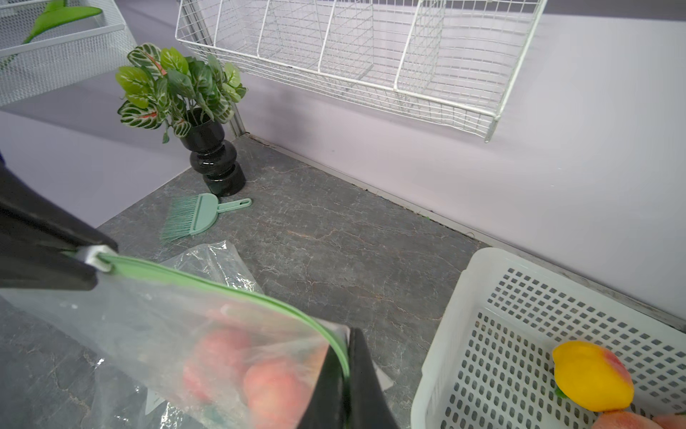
Which is nearest the camera out of the black vase and the white basket at (518, 309)?

The white basket.

Report the depth value at the leafy plant at (182, 91). Roughly is fine.

Approximately 43 centimeters.

What's the biggest dimension of the black vase? Roughly is fine.

Approximately 17 centimeters.

